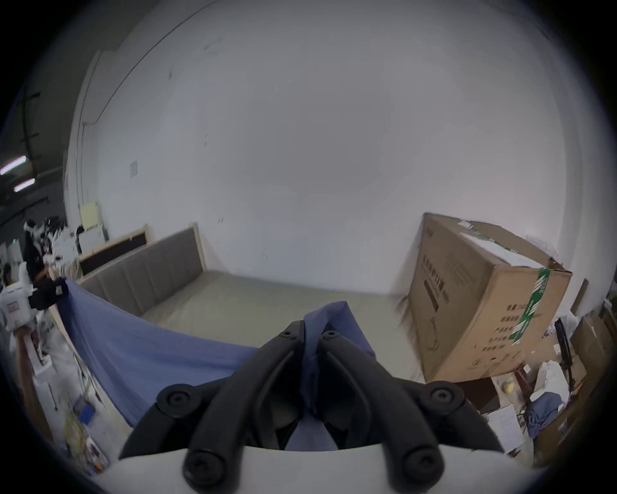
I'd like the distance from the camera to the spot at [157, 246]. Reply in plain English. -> The spot at [157, 246] is at a depth of 35 inches.
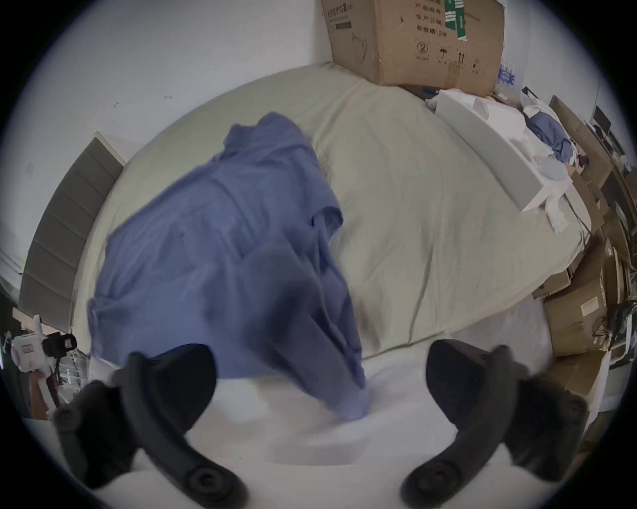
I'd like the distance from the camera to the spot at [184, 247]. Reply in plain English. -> The spot at [184, 247] is at a depth of 9 inches.
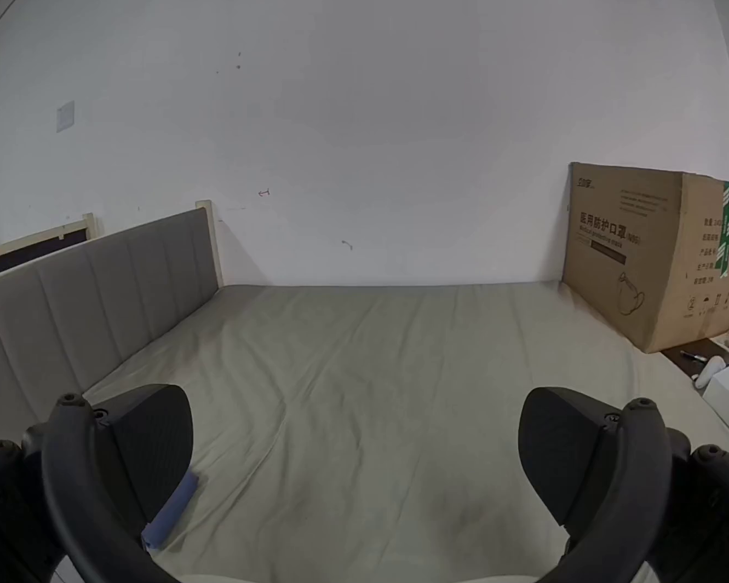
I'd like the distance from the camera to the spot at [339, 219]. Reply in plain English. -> The spot at [339, 219] is at a depth of 47 inches.
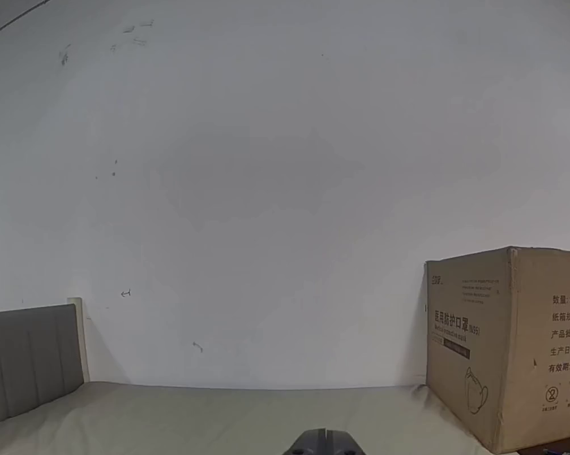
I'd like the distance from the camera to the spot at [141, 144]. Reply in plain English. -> The spot at [141, 144] is at a depth of 55 inches.
